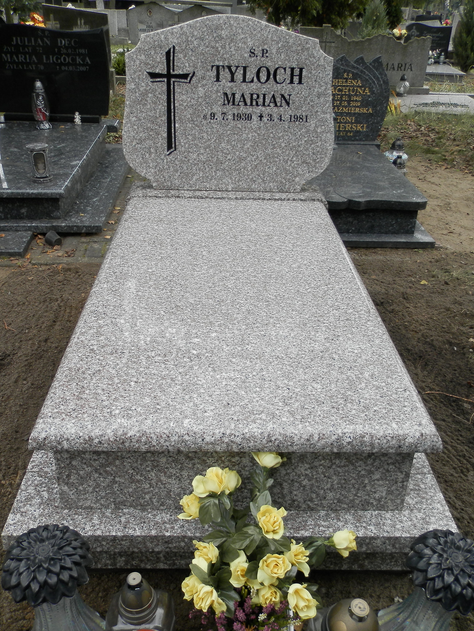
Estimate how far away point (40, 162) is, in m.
3.40
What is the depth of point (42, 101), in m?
4.05
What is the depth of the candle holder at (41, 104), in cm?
411.1
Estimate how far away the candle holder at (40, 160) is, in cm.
345.8
